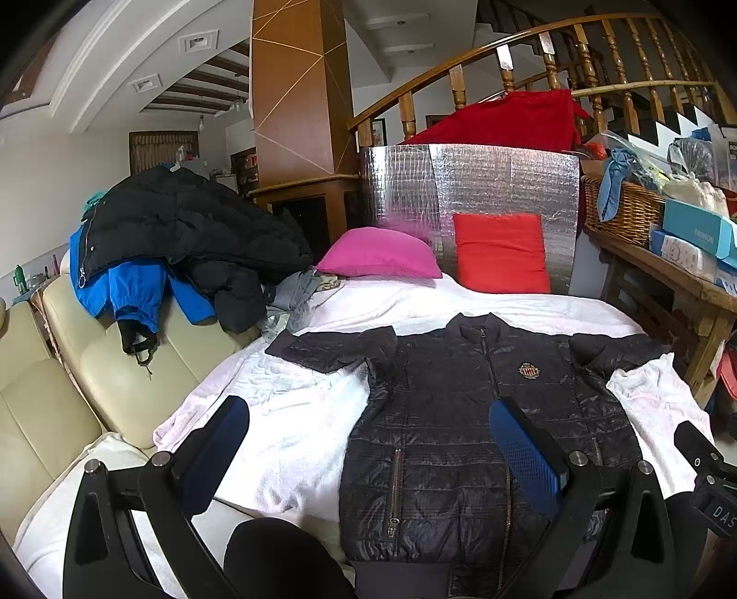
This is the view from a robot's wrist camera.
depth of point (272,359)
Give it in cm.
78.4
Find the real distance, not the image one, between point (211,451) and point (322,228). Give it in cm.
112.0
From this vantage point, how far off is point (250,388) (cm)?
69.6
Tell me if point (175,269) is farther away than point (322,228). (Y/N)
N.
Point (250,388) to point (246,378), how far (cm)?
4.7
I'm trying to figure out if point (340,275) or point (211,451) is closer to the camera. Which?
point (211,451)
